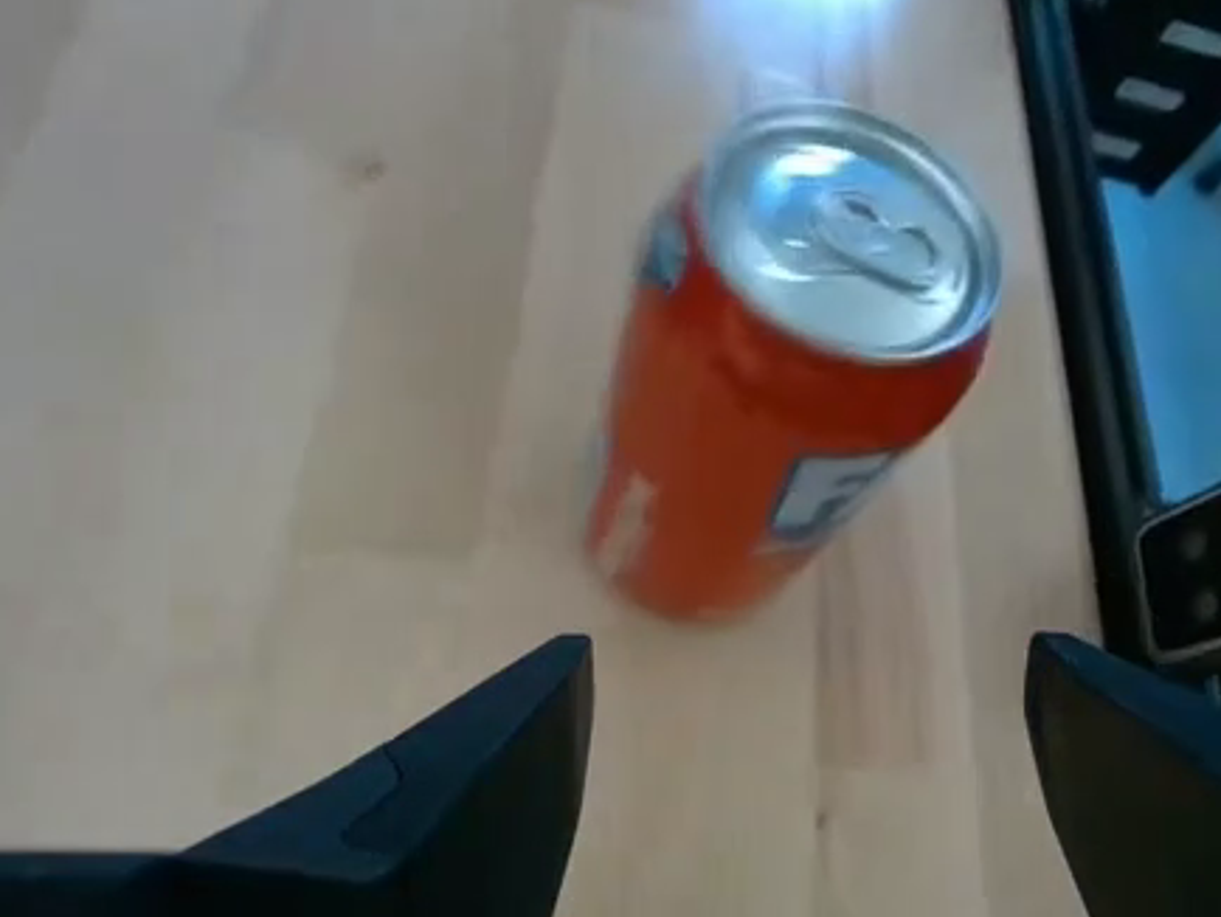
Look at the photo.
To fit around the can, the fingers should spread 6 cm.
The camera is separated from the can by 15 cm.
